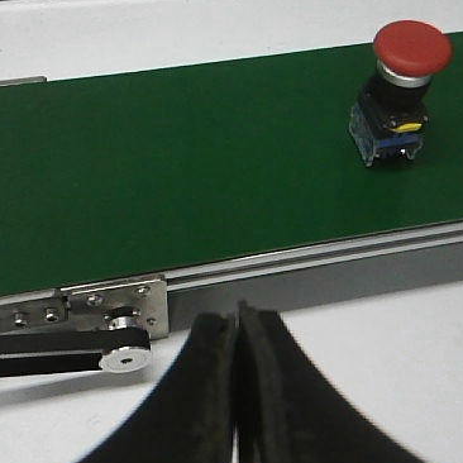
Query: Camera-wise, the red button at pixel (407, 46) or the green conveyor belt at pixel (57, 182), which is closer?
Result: red button
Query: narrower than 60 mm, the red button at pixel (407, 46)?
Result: Yes
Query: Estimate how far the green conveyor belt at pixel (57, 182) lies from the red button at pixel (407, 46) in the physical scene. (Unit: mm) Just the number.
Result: 197
